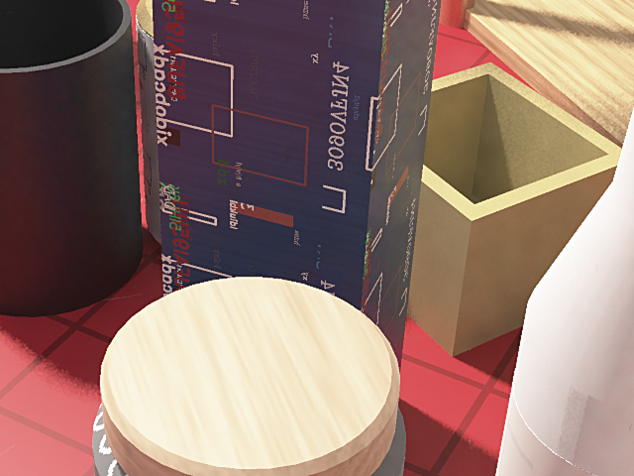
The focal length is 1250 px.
The front-to-back separation from the surface at column 374, row 201 back to the surface at column 82, row 234 is 5 in.
In this photo, of the surface at column 217, row 254 and the surface at column 537, row 70, the more distant one is the surface at column 537, row 70.
The surface at column 395, row 278 is at a depth of 17 in.
The real-world distance between the surface at column 537, row 70 and the surface at column 395, row 278 is approximately 11 in.
Along the camera's viewing axis, the surface at column 550, row 257 is 20 in out.
As the crow flies, the surface at column 82, row 234 to the surface at column 374, row 201 is 7 in.
From the lens, the surface at column 572, row 178 is about 19 in away.
